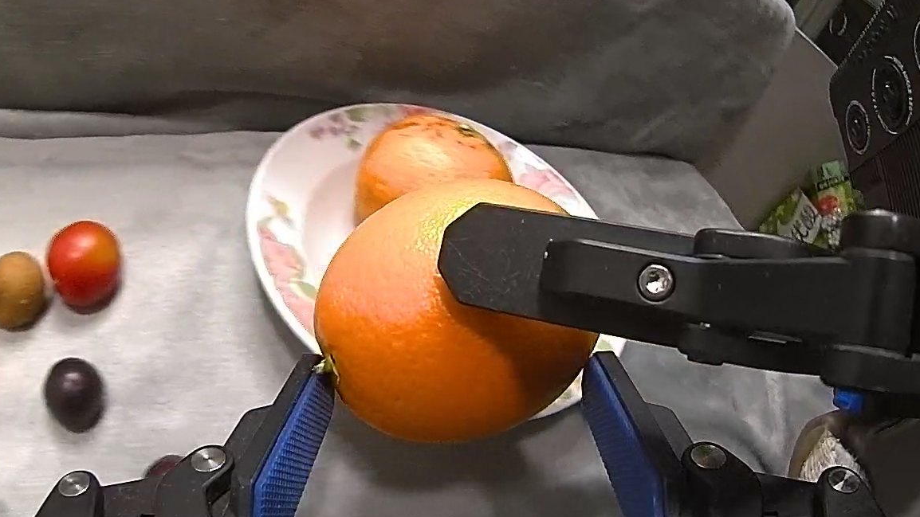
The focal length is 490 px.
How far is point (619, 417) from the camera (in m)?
0.091
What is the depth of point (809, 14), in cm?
140.9
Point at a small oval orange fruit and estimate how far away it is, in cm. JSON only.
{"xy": [426, 367], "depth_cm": 9.9}
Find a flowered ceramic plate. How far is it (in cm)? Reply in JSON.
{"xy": [301, 188], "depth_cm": 20.9}
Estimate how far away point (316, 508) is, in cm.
14.2
